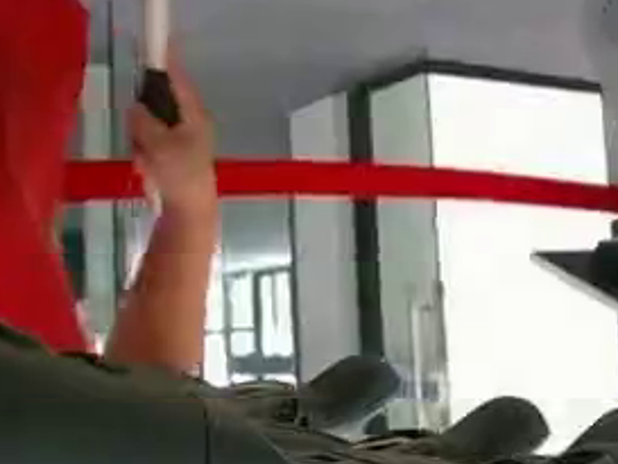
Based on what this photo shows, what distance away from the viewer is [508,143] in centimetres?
365.9

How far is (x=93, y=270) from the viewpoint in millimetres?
3157

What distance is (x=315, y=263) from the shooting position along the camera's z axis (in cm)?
415.1

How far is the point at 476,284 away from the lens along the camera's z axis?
341.5 centimetres

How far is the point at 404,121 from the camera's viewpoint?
3.638m

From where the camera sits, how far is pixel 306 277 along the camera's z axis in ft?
13.729

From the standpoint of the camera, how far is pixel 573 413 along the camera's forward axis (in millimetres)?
3570

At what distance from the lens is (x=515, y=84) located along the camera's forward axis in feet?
12.173
